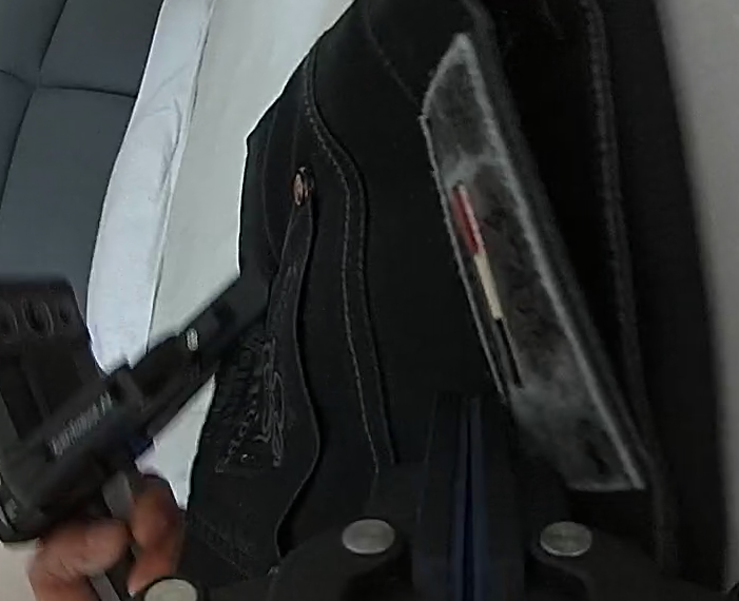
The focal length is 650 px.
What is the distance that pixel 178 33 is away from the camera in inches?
54.80

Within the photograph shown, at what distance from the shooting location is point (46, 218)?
5.202 feet

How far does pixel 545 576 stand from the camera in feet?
0.260

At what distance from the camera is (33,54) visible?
164.0cm

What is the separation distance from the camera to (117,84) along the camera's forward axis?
5.554 feet

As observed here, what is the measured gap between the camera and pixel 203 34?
50.24 inches

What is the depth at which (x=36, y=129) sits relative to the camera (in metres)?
1.612

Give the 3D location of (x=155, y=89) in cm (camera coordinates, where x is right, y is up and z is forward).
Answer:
(-52.4, 48.6, 145.6)

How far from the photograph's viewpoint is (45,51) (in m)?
1.653

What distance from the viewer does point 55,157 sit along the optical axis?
1615 mm
